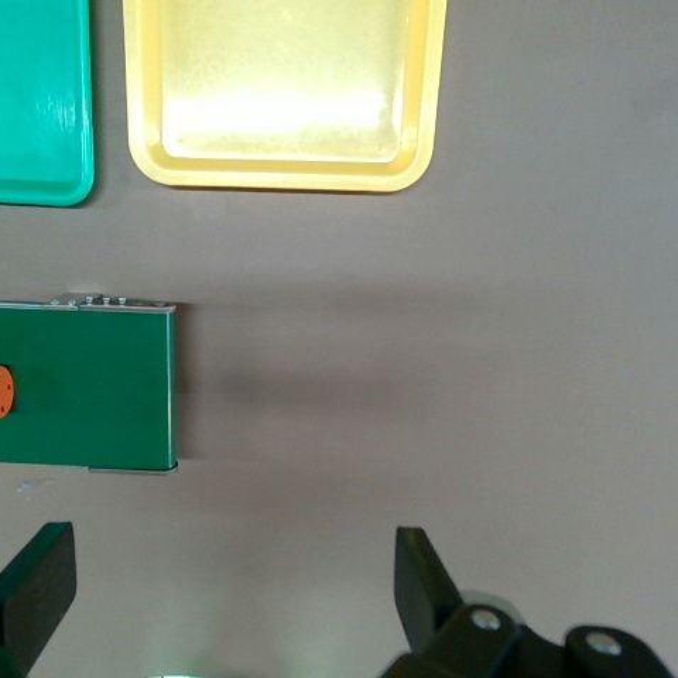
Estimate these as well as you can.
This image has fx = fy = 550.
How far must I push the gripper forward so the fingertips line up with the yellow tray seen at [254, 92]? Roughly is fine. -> 35 cm.
